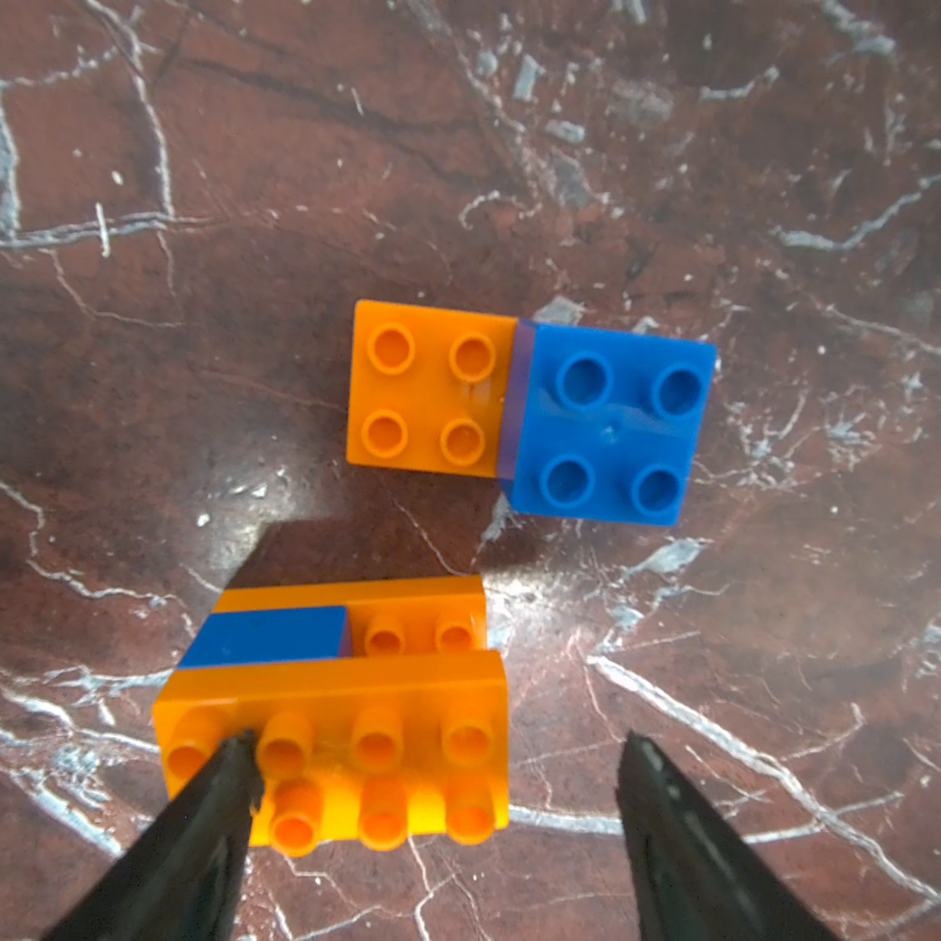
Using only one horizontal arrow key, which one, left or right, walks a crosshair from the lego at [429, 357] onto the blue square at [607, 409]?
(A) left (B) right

(B)

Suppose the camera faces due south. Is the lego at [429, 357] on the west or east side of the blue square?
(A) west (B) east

(B)

